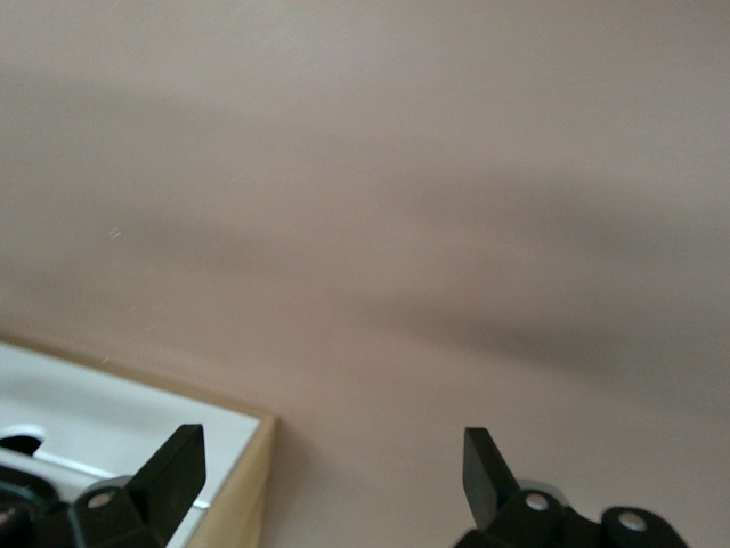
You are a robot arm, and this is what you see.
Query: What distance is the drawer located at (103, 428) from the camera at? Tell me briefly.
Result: Somewhere near 357 mm.
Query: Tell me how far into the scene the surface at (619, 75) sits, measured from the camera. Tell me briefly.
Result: 276 mm or so.
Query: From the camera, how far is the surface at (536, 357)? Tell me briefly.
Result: Depth: 353 mm.
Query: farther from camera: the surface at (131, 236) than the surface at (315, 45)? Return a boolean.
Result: true
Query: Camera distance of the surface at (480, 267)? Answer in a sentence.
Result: The camera is 334 mm from the surface at (480, 267).
